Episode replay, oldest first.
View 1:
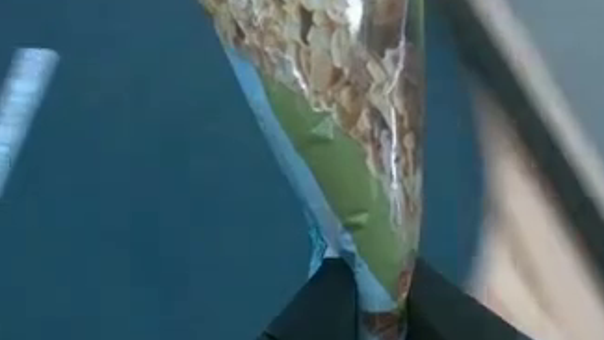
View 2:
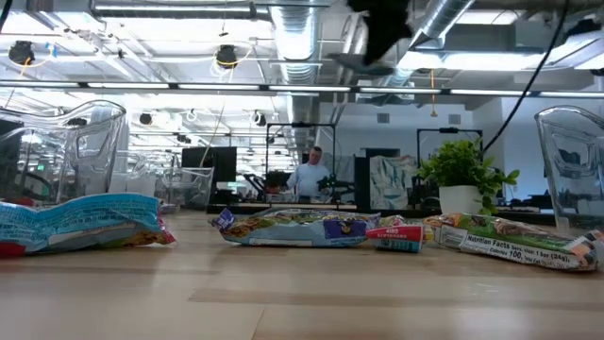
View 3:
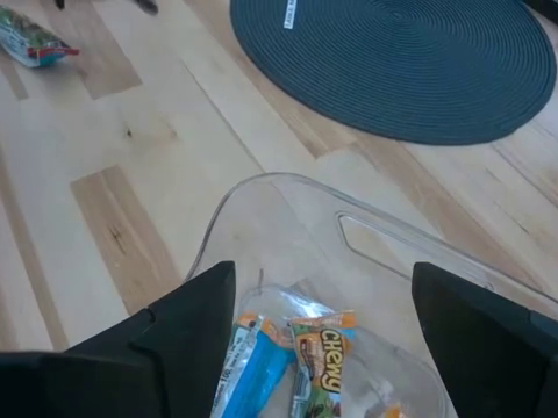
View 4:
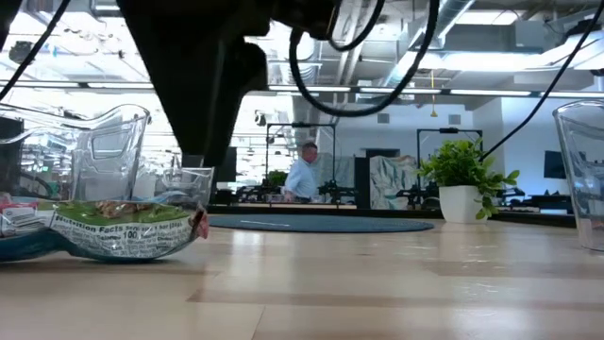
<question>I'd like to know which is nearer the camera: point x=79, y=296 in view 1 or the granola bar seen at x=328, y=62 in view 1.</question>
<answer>The granola bar seen at x=328, y=62 in view 1.</answer>
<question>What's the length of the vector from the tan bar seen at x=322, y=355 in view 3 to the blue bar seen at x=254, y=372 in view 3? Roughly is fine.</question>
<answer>They're about 4 centimeters apart.</answer>
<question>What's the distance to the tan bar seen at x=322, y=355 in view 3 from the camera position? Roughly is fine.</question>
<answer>Looks like 21 centimeters.</answer>
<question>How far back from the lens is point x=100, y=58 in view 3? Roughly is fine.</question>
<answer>Somewhere near 36 centimeters.</answer>
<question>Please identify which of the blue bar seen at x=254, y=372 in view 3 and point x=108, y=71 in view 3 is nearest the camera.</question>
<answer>The blue bar seen at x=254, y=372 in view 3 is nearer the lens.</answer>
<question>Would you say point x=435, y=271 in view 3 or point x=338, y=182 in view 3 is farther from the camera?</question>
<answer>The farther one is point x=338, y=182 in view 3.</answer>
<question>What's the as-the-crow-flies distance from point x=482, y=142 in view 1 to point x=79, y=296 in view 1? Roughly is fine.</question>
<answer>They're about 28 centimeters apart.</answer>
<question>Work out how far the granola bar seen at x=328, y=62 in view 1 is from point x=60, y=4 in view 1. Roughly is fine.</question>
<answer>Roughly 35 centimeters in a straight line.</answer>
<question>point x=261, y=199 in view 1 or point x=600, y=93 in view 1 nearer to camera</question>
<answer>The closer one is point x=261, y=199 in view 1.</answer>
